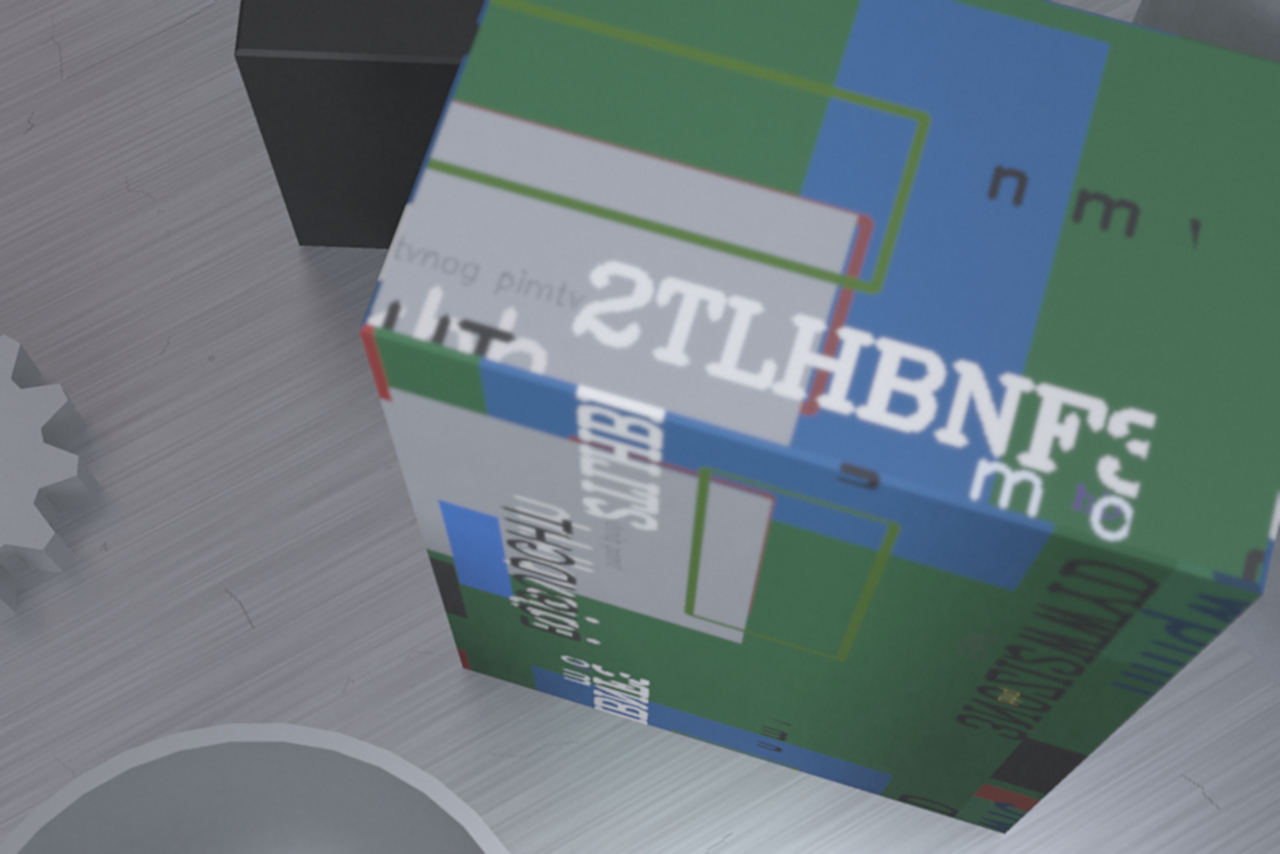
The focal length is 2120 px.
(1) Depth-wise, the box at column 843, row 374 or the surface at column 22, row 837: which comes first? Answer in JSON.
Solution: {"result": "box at column 843, row 374"}
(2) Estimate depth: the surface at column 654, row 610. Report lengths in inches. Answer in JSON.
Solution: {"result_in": 12.1}
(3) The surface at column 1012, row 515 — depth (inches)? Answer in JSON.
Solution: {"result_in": 9.0}
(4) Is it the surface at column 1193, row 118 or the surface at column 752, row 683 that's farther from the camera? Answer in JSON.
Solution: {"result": "surface at column 752, row 683"}
